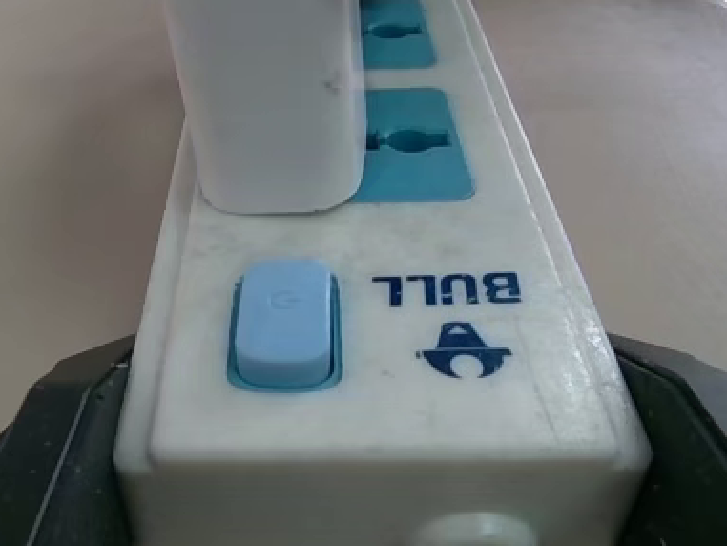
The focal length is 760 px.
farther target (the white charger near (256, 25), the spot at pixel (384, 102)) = The spot at pixel (384, 102)
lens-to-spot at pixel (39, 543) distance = 58 millimetres
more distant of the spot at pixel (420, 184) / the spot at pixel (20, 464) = The spot at pixel (420, 184)
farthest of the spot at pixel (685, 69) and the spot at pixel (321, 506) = The spot at pixel (685, 69)
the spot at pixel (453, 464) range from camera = 79 millimetres
